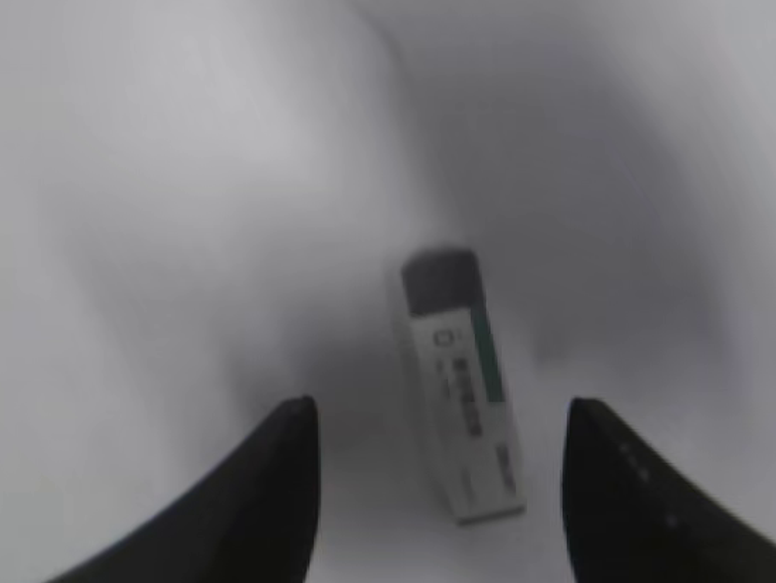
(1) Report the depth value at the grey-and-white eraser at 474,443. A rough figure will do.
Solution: 14 centimeters
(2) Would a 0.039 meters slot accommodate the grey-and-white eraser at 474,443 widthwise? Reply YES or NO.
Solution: YES
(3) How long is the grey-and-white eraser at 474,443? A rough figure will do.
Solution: 6 centimeters
